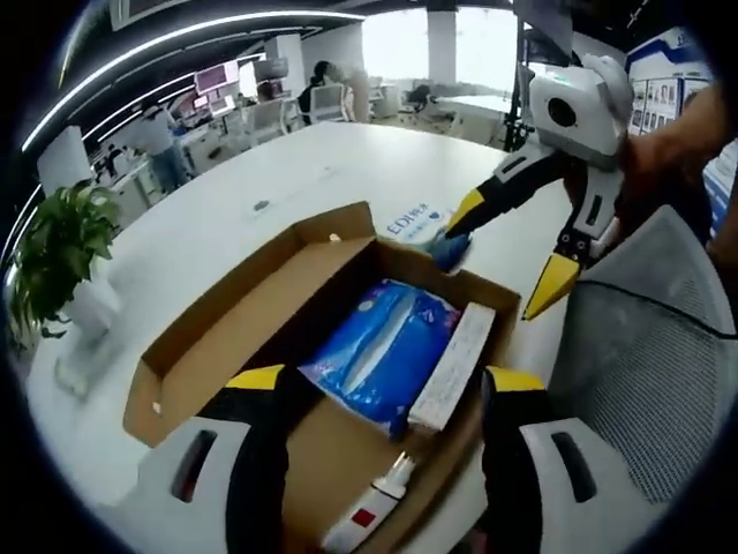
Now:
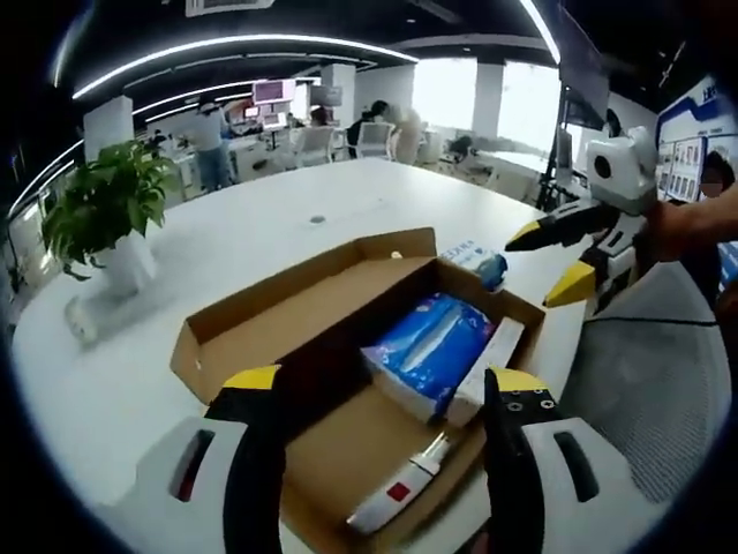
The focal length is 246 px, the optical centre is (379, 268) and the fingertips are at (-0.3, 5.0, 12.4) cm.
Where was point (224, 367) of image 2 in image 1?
[182, 402]
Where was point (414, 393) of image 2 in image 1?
[362, 417]
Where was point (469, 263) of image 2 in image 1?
[422, 234]
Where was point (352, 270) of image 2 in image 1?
[292, 261]
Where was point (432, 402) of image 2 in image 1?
[385, 424]
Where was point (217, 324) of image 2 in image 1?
[170, 354]
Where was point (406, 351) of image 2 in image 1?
[347, 367]
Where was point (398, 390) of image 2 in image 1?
[347, 411]
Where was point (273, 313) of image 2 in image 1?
[219, 328]
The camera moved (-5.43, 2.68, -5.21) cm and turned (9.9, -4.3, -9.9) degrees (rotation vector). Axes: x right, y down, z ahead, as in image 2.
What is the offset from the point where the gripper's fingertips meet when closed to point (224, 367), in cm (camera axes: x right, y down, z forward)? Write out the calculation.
In image 1: (182, 402)
Lens distortion: too large to triangulate
Estimated depth ≈ 17.8 cm
Right of the camera ≈ -14.2 cm
Down from the camera ≈ 9.1 cm
Offset = (right, down, depth) - fingertips = (-14.2, 9.1, 17.8) - (-0.3, 5.0, 12.4) = (-13.9, 4.1, 5.4) cm
Would closing now pinch that exact spot? no
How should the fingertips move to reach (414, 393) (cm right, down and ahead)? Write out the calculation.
In image 1: (362, 417)
Lens distortion: too large to triangulate
Estimated depth ≈ 19.6 cm
Right of the camera ≈ 3.1 cm
Down from the camera ≈ 11.0 cm
Offset = (right, down, depth) - fingertips = (3.1, 11.0, 19.6) - (-0.3, 5.0, 12.4) = (3.4, 6.0, 7.2) cm
Would closing now pinch that exact spot? no
